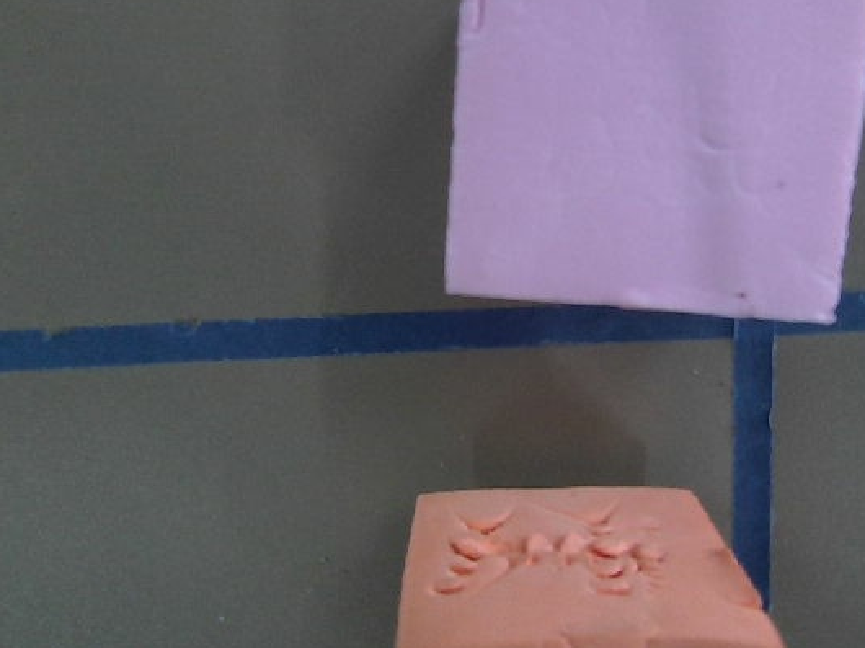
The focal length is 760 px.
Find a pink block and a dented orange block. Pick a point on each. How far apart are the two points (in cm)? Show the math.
Pink block: pixel (666, 61), depth ≈ 11.3 cm
Dented orange block: pixel (578, 578), depth ≈ 12.9 cm
Offset across the image ≈ 8.4 cm
Depth offset = 12.9 - 11.3 = 1.6 cm
Total distance = √(offset across the image² + depth offset²) = √(8.4² + 1.6²) = 8.6 cm
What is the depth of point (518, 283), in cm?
11.7
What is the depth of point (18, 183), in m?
0.172
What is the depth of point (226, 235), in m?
0.175
